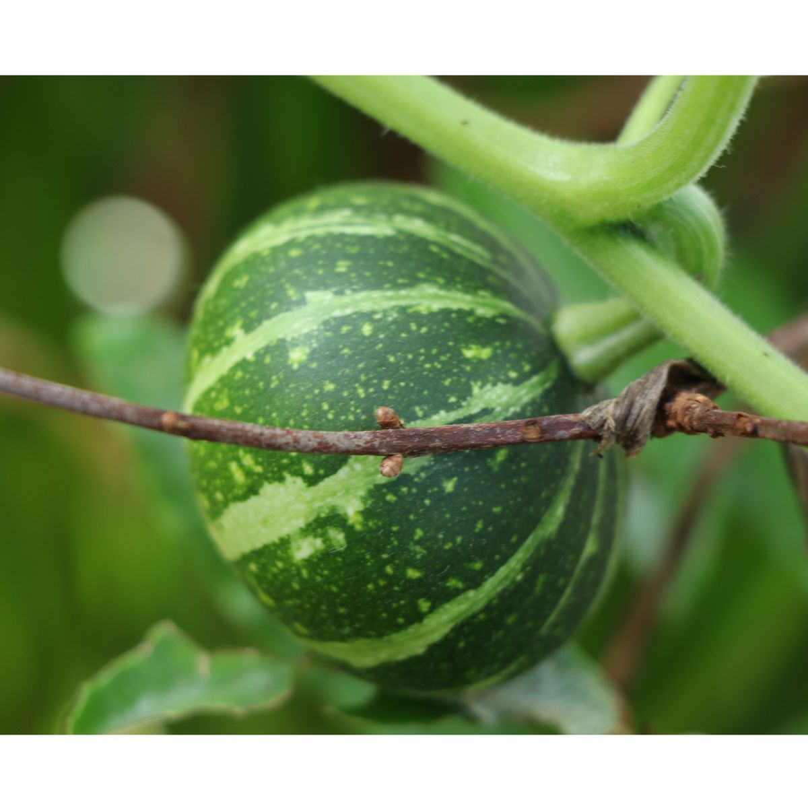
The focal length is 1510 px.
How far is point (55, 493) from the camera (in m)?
0.378
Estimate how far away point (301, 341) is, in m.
0.231
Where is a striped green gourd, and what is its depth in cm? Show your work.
Pixel: (423, 361)
Opposite edges: (306, 195), (484, 684)
Apparent size = √((484 − 306)² + (684 − 195)²) = 520 px
Real size ≈ 8.0 cm
Depth = focal length × real size ÷ apparent size = 1510 × 8.0 ÷ 520 = 23.2 cm
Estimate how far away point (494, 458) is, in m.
0.228
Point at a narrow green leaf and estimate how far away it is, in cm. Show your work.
Pixel: (175, 684)
Opposite edges: (75, 700), (291, 668)
Apparent size = √((291 − 75)² + (700 − 668)²) = 218 px
Real size ≈ 3.8 cm
Depth = focal length × real size ÷ apparent size = 1510 × 3.8 ÷ 218 = 26.3 cm
